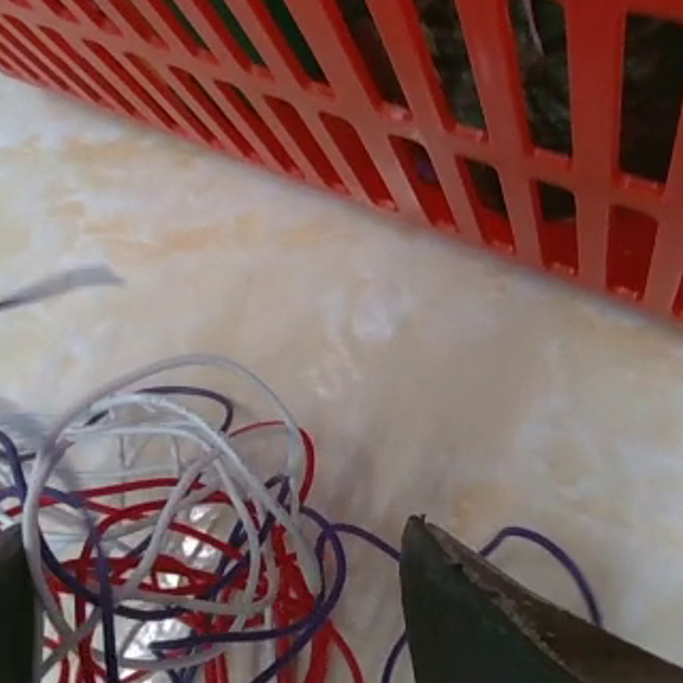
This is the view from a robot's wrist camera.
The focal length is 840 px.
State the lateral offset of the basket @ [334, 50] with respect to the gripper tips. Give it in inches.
0.7 in to the right.
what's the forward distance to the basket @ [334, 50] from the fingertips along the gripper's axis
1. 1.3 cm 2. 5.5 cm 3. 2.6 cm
2.
